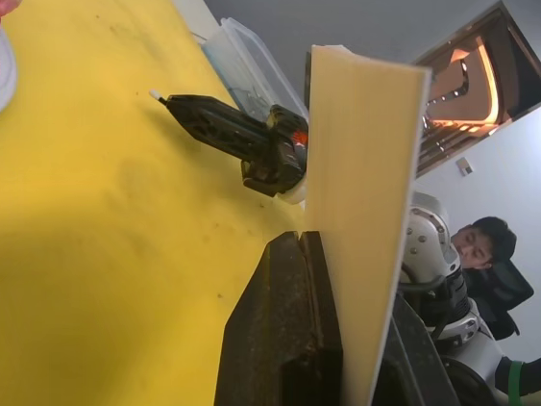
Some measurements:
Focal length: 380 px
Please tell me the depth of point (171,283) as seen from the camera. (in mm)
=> Approx. 190 mm
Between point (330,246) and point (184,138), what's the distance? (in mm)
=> Approx. 239 mm
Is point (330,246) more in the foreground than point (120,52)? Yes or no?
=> Yes
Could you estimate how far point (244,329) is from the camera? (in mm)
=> Approx. 64 mm
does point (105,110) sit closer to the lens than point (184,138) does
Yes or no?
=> Yes
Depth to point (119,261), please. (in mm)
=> Approx. 172 mm
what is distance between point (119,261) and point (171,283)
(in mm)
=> Approx. 30 mm
